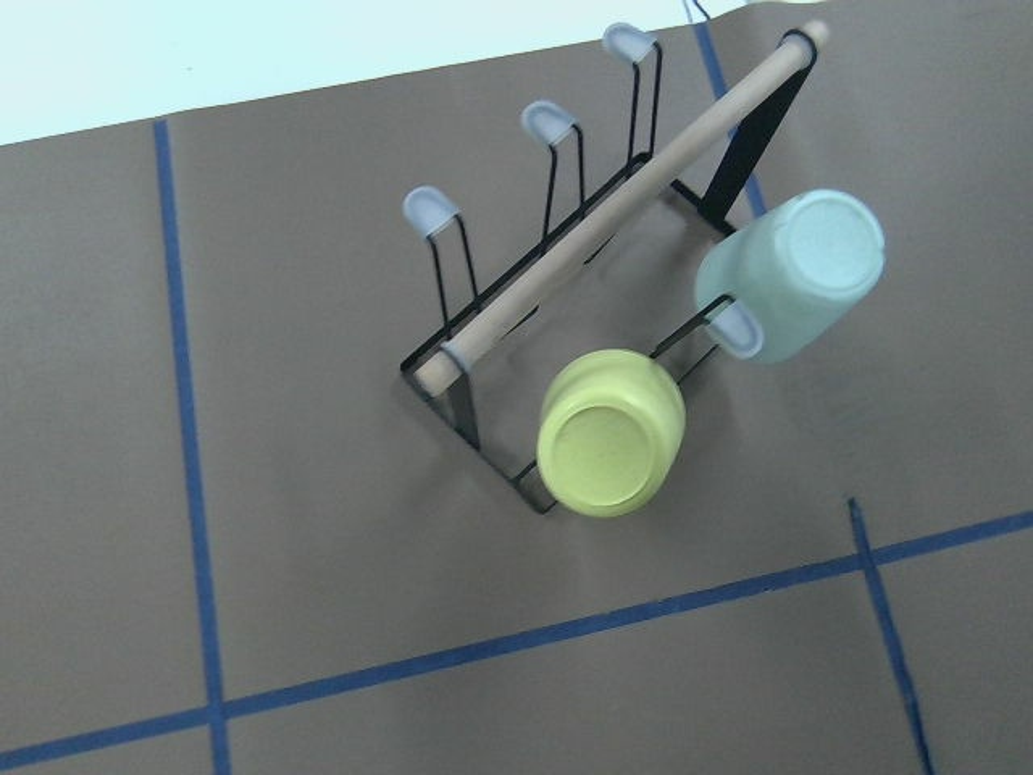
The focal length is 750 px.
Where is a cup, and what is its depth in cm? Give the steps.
Position in the image: (610, 431)
Edge pixels: (541, 423), (680, 443)
Apparent size = √((680 − 541)² + (443 − 423)²) = 140 px
Actual size ≈ 6.6 cm
Depth = focal length × actual size ÷ apparent size = 750 × 6.6 ÷ 140 = 35.4 cm
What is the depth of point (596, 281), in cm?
51.3
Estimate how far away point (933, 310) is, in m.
0.517
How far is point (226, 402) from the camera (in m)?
0.486
